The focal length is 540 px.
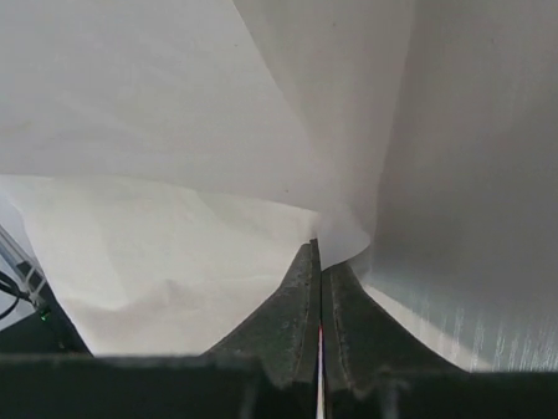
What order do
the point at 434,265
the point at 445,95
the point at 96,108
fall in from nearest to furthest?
1. the point at 445,95
2. the point at 434,265
3. the point at 96,108

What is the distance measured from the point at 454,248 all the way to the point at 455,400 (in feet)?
0.29

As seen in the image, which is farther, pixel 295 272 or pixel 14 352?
pixel 14 352

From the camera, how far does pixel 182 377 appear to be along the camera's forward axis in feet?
0.11

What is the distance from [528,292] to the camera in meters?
0.11

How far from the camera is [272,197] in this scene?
156mm

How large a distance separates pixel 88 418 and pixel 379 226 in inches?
4.16

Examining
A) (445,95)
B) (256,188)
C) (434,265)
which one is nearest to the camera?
(445,95)

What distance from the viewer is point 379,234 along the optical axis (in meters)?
0.13

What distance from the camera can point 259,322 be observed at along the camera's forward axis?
0.09 m

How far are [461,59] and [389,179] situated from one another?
3.5cm

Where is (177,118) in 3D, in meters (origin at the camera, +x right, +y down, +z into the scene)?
(-0.031, -0.029, 0.170)

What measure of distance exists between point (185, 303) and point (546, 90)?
0.553 feet

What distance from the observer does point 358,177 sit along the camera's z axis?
128 millimetres

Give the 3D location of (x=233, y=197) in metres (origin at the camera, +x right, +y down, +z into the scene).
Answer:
(-0.014, -0.004, 0.171)

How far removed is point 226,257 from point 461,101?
0.11 meters

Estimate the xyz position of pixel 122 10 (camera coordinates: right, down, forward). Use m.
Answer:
(-0.047, -0.060, 0.164)

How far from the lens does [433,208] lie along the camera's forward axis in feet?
0.38

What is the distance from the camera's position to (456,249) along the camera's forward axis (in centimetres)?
11.6

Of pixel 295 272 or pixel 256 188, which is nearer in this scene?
pixel 295 272

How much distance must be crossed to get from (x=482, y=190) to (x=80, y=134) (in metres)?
0.15

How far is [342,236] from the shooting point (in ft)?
0.46

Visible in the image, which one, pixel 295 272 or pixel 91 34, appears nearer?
pixel 295 272
